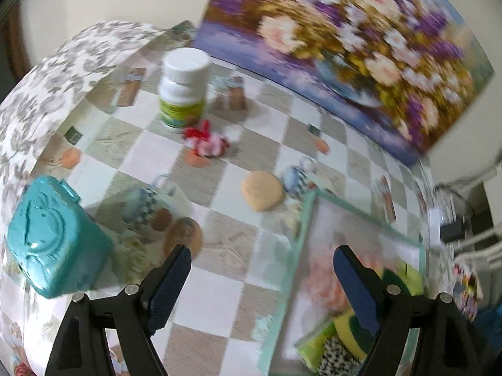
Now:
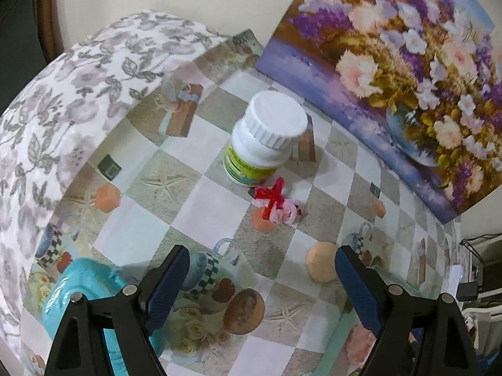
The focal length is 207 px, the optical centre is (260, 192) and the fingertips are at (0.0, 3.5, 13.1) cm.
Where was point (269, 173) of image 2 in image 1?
[193, 113]
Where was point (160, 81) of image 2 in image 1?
[112, 70]
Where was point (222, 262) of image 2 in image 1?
[160, 194]
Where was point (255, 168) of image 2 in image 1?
[177, 106]
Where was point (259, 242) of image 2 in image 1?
[193, 175]
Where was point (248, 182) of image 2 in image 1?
[178, 125]
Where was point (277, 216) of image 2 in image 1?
[205, 149]
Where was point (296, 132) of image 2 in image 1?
[199, 66]
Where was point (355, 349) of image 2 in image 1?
[319, 288]
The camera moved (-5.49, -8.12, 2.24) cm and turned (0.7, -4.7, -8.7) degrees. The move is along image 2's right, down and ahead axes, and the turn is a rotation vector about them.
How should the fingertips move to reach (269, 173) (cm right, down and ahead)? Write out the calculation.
Same point in image 1: (193, 113)
Lens distortion: too large to triangulate
Depth: about 19.9 cm
Right of the camera = (x - centre x) * depth / focal length = (269 - 260) * 19.9 / 207 = 0.9 cm
Down from the camera = (y - centre y) * depth / focal length = (173 - 192) * 19.9 / 207 = -1.8 cm
From the fingertips = (right, down, depth) - fingertips = (0.9, -1.8, 19.9) - (0.0, 3.5, 13.1) = (0.9, -5.3, 6.8) cm
If I closed now, would that point be between the fingertips? no
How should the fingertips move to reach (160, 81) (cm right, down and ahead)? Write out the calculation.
Same point in image 1: (112, 70)
Lens distortion: too large to triangulate
Depth: about 24.4 cm
Right of the camera: about -14.6 cm
Down from the camera: about -16.2 cm
From the fingertips = (right, down, depth) - fingertips = (-14.6, -16.2, 24.4) - (0.0, 3.5, 13.1) = (-14.6, -19.7, 11.3) cm
If I closed now, would that point be between the fingertips? no
